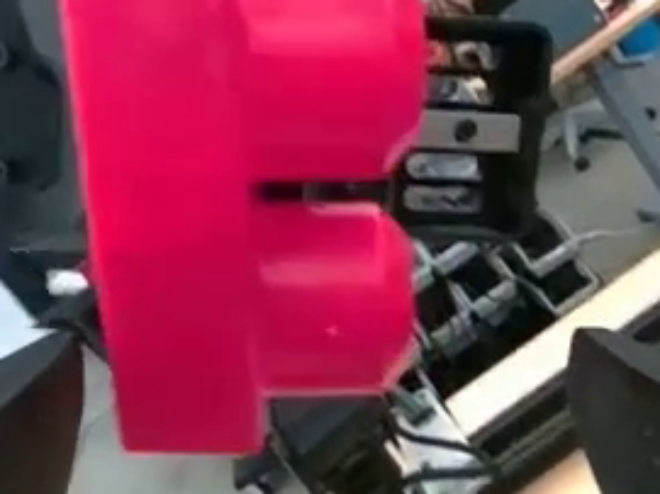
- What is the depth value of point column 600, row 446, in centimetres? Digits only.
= 10.1
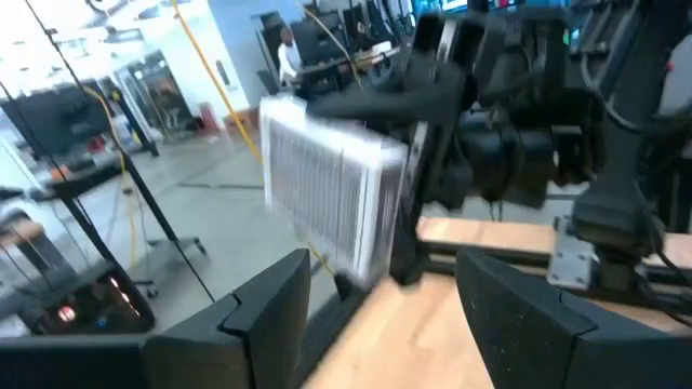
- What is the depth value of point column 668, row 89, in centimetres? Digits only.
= 71.2
